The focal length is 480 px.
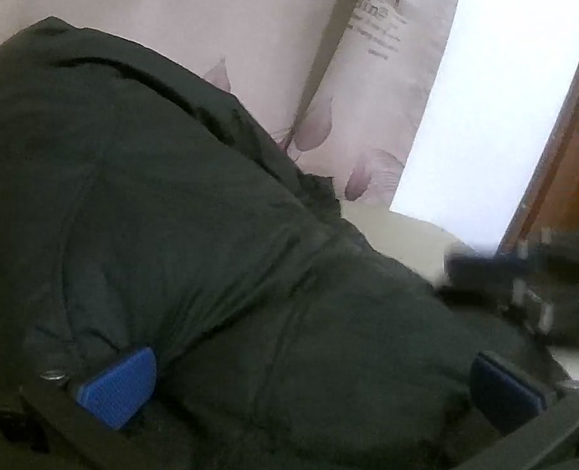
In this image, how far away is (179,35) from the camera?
58.6cm

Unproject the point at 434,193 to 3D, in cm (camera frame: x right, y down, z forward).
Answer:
(29.7, -8.7, 95.1)

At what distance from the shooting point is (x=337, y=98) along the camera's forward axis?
690 mm

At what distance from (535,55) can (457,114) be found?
273mm

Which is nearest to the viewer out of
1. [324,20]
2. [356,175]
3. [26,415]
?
[26,415]

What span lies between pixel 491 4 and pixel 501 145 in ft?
1.08

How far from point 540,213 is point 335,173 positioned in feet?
2.30

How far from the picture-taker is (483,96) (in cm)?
89.4

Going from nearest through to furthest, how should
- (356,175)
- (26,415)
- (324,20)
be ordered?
(26,415) < (324,20) < (356,175)

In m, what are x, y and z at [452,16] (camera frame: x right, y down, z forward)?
(0.281, -0.386, 0.743)

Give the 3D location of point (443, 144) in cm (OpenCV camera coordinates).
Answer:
(30.2, -18.1, 89.9)

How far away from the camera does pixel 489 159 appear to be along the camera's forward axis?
0.99 m

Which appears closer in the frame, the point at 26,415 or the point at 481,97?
the point at 26,415

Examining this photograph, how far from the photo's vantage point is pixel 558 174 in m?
1.11

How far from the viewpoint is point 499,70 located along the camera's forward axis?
88.1cm

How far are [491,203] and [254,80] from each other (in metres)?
0.68

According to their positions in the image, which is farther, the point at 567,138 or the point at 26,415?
the point at 567,138

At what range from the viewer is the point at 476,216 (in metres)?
1.05

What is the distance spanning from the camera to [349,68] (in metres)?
0.67

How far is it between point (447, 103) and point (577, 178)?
1.957ft

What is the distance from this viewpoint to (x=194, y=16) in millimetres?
582

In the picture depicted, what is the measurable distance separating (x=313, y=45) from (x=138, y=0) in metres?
0.27
